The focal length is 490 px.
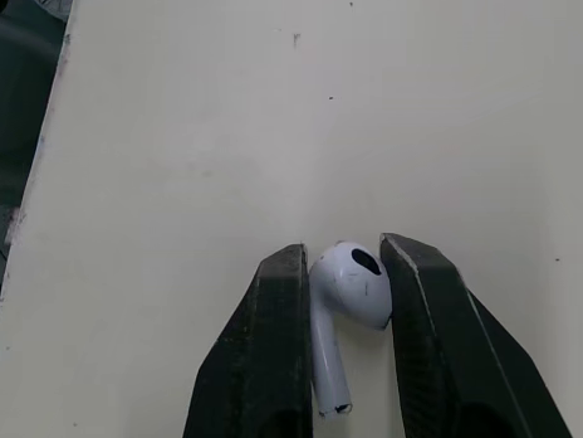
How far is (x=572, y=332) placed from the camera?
0.100 metres

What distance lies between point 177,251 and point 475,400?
71 millimetres

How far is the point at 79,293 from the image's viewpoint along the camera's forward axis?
111 mm

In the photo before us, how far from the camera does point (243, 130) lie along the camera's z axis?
0.371 ft

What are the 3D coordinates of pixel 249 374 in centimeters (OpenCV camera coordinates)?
(-0.6, 2.1, 6.6)

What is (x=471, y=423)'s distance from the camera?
6.1 centimetres

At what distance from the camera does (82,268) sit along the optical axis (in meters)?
0.112

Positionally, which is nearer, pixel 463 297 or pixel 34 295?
pixel 463 297

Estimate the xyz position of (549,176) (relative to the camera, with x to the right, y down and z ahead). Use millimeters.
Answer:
(57, -9, 105)

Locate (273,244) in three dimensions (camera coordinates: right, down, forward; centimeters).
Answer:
(-0.4, 0.6, 10.7)

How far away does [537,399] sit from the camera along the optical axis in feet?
0.201

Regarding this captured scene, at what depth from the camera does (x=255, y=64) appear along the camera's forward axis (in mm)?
116

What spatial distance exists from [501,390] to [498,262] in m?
0.047

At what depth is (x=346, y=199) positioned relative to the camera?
0.355 ft

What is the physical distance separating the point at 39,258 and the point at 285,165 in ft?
0.197

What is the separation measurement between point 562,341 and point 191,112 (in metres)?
0.095

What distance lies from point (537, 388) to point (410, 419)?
0.075 ft

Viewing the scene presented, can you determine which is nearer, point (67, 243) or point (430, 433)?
point (430, 433)

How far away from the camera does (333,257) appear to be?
89mm

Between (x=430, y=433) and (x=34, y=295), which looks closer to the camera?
(x=430, y=433)
